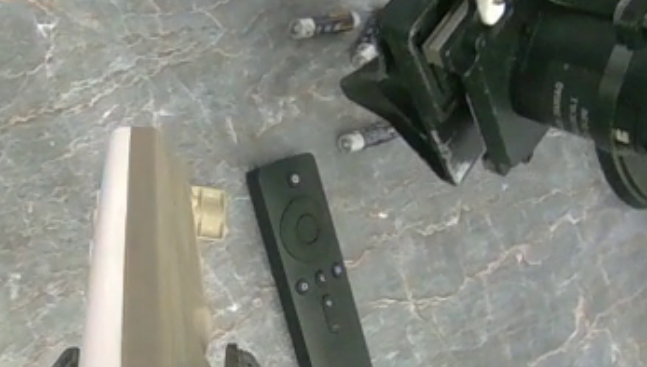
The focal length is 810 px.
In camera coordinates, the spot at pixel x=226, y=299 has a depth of 37.0 centimeters.
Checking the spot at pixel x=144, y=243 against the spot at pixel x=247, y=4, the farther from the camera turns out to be the spot at pixel x=247, y=4.
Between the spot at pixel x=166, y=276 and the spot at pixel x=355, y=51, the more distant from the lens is the spot at pixel x=355, y=51.
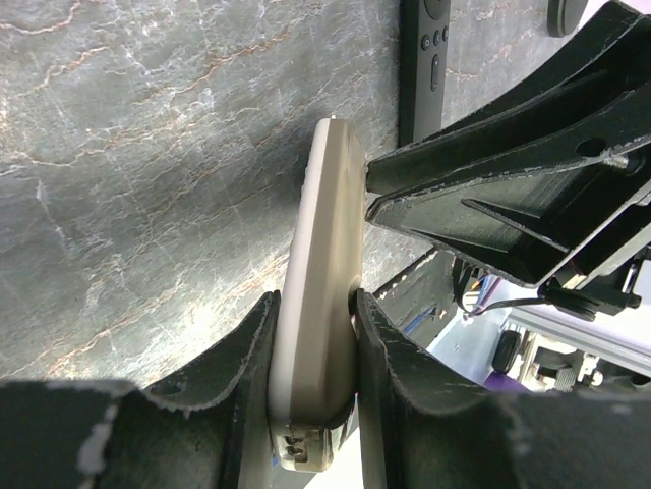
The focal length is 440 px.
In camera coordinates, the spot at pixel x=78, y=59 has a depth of 11.0 centimeters.
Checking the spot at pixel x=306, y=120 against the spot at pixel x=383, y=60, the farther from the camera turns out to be the spot at pixel x=383, y=60.
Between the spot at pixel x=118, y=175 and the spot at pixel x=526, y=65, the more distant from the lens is the spot at pixel x=526, y=65.
